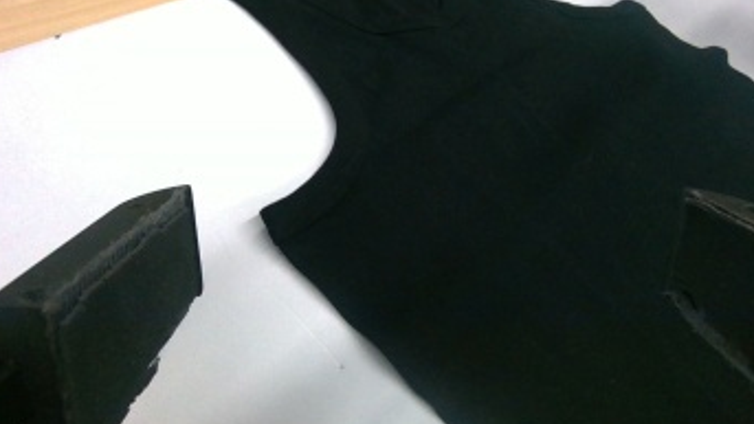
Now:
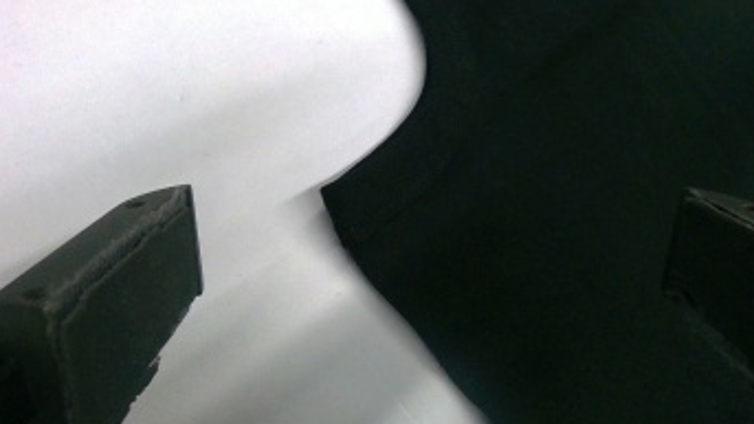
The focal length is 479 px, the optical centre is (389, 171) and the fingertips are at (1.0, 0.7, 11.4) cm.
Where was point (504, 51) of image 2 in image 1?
[390, 118]
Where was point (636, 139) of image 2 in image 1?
[485, 166]
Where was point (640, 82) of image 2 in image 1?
[492, 127]
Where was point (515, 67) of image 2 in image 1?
[398, 127]
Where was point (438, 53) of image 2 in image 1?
[343, 124]
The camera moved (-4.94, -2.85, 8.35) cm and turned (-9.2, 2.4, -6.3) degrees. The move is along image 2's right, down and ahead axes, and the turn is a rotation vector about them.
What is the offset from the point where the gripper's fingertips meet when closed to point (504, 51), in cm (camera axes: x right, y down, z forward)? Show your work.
Match in image 1: (390, 118)
Lens distortion: small
With the camera's turn undone = (390, 118) rotated by (9.2, -2.4, 6.3) degrees = (380, 37)
Parallax in x = 380 - 504 = -124 px
Pixels from centre = 380 - 389 = -9 px
Depth = (focal length * move right - pixels from centre * move ahead) / parallax = (479 * (-4.94) - (-9) * 8.35) / (-124) = (-2366.26 - (-75.15)) / (-124) = -2291.11 / (-124) = 18.5 cm
Right of the camera = (x - centre x) * depth / focal length = (504 - 389) * 18.5 / 479 = 4.4 cm
Down from the camera = (y - centre y) * depth / focal length = (51 - 171) * 18.5 / 479 = -4.6 cm
From the fingertips = (right, down, depth) - fingertips = (4.4, -4.6, 18.5) - (1.0, 0.7, 11.4) = (3.4, -5.3, 7.1) cm
Would closing now pinch that exact spot? no
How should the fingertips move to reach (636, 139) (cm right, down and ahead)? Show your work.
Match in image 1: (485, 166)
Lens distortion: small
With the camera's turn undone = (485, 166) rotated by (9.2, -2.4, 6.3) degrees = (470, 98)
Parallax in x = 470 - 636 = -166 px
Pixels from centre = 470 - 389 = 81 px
Depth = (focal length * move right - pixels from centre * move ahead) / parallax = (479 * (-4.94) - 81 * 8.35) / (-166) = (-2366.26 - 676.35) / (-166) = -3042.61 / (-166) = 18.3 cm
Right of the camera = (x - centre x) * depth / focal length = (636 - 389) * 18.3 / 479 = 9.4 cm
Down from the camera = (y - centre y) * depth / focal length = (139 - 171) * 18.3 / 479 = -1.2 cm
From the fingertips = (right, down, depth) - fingertips = (9.4, -1.2, 18.3) - (1.0, 0.7, 11.4) = (8.4, -1.9, 6.9) cm
Would closing now pinch that exact spot? no
